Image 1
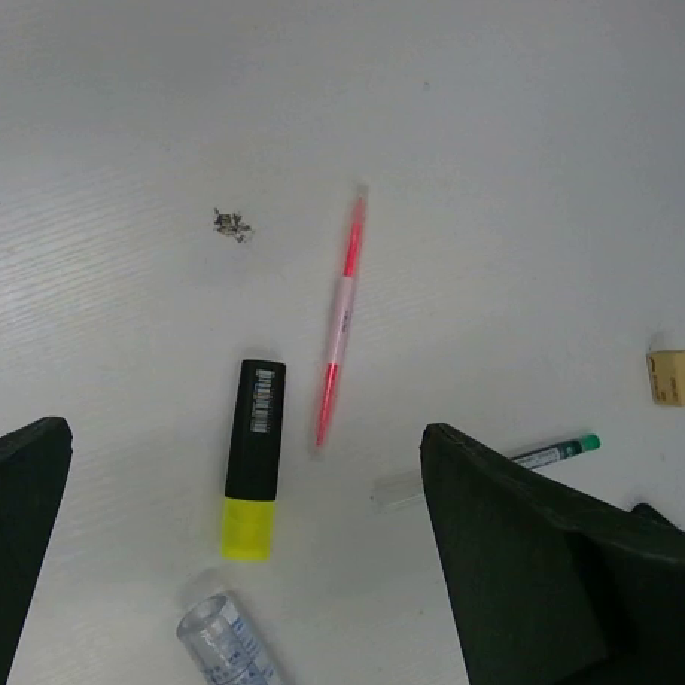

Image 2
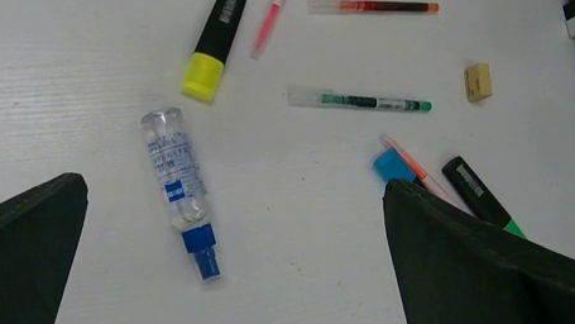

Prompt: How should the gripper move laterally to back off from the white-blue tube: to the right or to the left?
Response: right

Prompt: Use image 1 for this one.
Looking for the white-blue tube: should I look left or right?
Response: left

